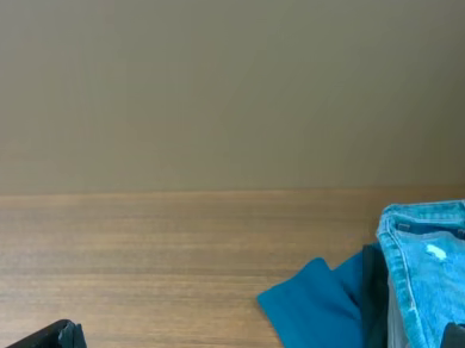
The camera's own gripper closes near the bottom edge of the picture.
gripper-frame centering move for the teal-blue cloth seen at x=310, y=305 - right 4.3 centimetres; down 17.0 centimetres
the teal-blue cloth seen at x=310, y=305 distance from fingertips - 27.9 centimetres
